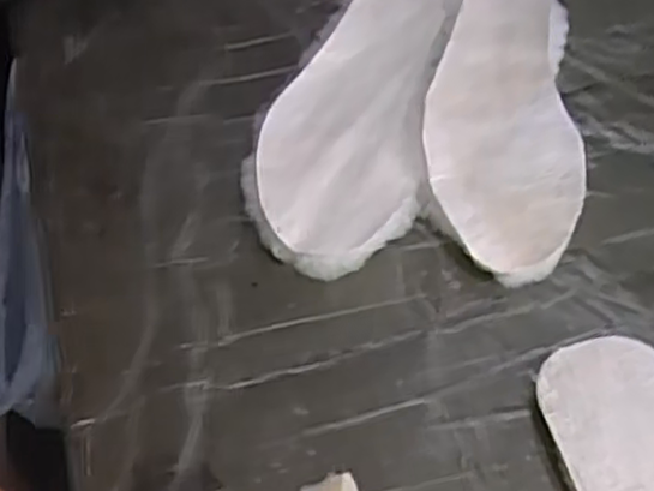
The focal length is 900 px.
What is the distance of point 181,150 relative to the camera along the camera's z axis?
589 millimetres

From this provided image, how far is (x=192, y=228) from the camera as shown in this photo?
0.517m

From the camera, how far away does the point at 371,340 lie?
0.469m

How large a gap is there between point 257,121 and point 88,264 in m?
0.138

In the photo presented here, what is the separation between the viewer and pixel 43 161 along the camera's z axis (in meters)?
0.578

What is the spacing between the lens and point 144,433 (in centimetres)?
43.2

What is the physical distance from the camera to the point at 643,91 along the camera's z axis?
1.960 ft

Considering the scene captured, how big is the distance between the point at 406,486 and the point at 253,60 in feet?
1.082

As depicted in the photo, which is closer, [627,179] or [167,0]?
[627,179]

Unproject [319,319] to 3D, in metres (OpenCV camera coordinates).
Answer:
(-0.004, 0.040, 0.479)

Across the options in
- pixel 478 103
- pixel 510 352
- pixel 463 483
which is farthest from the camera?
pixel 478 103

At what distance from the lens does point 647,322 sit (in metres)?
0.476

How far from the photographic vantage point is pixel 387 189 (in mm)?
518

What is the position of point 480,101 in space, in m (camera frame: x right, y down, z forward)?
(0.099, -0.093, 0.580)

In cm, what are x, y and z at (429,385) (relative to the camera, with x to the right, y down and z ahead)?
(5.1, 7.0, 45.0)

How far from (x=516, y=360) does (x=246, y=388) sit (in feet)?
0.453

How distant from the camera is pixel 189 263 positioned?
1.651 ft

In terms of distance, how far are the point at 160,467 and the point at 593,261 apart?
0.850 ft

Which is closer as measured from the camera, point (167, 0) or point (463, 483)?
point (463, 483)

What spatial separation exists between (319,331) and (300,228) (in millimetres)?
61

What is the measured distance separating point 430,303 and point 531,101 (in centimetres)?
16.3

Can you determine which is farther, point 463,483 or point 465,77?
point 465,77

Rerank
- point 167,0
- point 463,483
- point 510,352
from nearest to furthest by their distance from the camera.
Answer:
point 463,483 → point 510,352 → point 167,0
